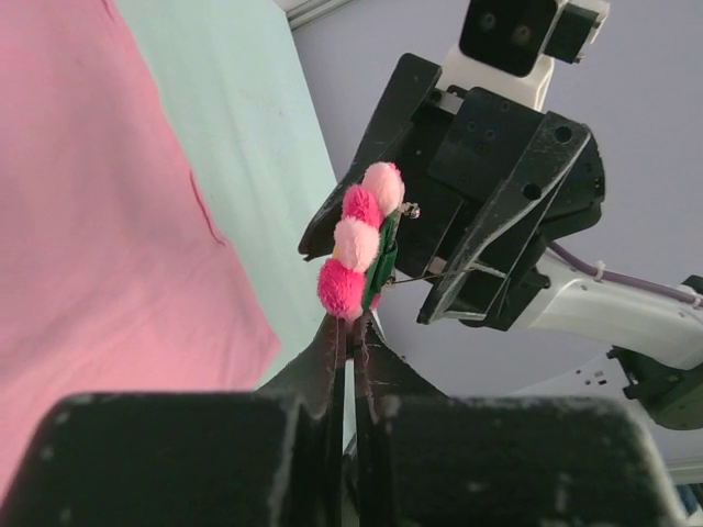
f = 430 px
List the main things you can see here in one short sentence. I can see a robot arm, dark gripper jaws, a fuzzy pom-pom item, a pink cloth and a pale green surface.
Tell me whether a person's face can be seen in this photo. No, there's no face in view.
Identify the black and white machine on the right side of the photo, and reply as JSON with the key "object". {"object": "robot arm with a gripper"}
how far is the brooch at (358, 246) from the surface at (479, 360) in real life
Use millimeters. 800
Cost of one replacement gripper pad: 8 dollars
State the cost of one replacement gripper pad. One replacement gripper pad costs 8 dollars.
